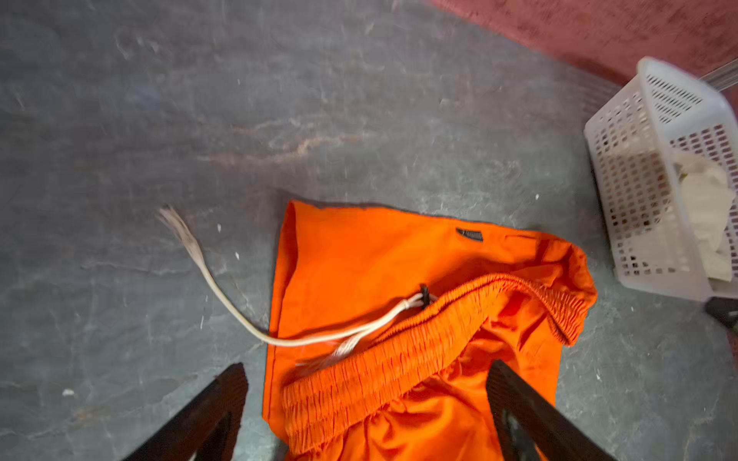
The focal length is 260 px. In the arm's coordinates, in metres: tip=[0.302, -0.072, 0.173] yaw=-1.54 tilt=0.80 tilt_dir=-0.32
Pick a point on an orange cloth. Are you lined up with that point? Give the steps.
Orange cloth: at (398, 402)
Where the gripper would land if lowered vertically: (306, 336)
Gap right in the image ≈ 0.085 m
Gap up in the image ≈ -0.057 m
Image right, in the arm's axes = (cos(yaw), sin(yaw)) = (cos(-1.54), sin(-1.54)) = (0.031, -1.000)
Image up, in the arm's axes = (-sin(yaw), cos(yaw)) = (1.000, 0.031)
Move = gap right × image right + gap up × image up = 0.085 × (0.031, -1.000) + (-0.057) × (1.000, 0.031) = (-0.054, -0.087) m
Goal = tip + move = (0.302, -0.072) + (-0.054, -0.087) = (0.248, -0.159) m
Length of the move = √((-0.054)² + (-0.087)²) = 0.102 m
Lined up (within 0.02 m)? 0.102 ≥ 0.02, so no
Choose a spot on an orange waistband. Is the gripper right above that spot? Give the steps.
Orange waistband: at (331, 399)
Where the gripper would land if lowered vertically: (306, 336)
Gap right in the image ≈ 0.022 m
Gap up in the image ≈ -0.047 m
Image right, in the arm's axes = (cos(yaw), sin(yaw)) = (cos(-1.54), sin(-1.54)) = (0.031, -1.000)
Image up, in the arm's axes = (-sin(yaw), cos(yaw)) = (1.000, 0.031)
Move = gap right × image right + gap up × image up = 0.022 × (0.031, -1.000) + (-0.047) × (1.000, 0.031) = (-0.046, -0.023) m
Goal = tip + move = (0.302, -0.072) + (-0.046, -0.023) = (0.256, -0.095) m
Length of the move = √((-0.046)² + (-0.023)²) = 0.051 m
Lined up (within 0.02 m)? 0.051 ≥ 0.02, so no
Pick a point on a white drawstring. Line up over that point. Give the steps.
White drawstring: at (170, 218)
Where the gripper would land if lowered vertically: (306, 336)
Gap right in the image ≈ -0.122 m
Gap up in the image ≈ 0.095 m
Image right, in the arm's axes = (cos(yaw), sin(yaw)) = (cos(-1.54), sin(-1.54)) = (0.031, -1.000)
Image up, in the arm's axes = (-sin(yaw), cos(yaw)) = (1.000, 0.031)
Move = gap right × image right + gap up × image up = -0.122 × (0.031, -1.000) + 0.095 × (1.000, 0.031) = (0.091, 0.125) m
Goal = tip + move = (0.302, -0.072) + (0.091, 0.125) = (0.393, 0.053) m
Length of the move = √(0.091² + 0.125²) = 0.155 m
Lined up already (within 0.02 m)? 0.155 ≥ 0.02, so no
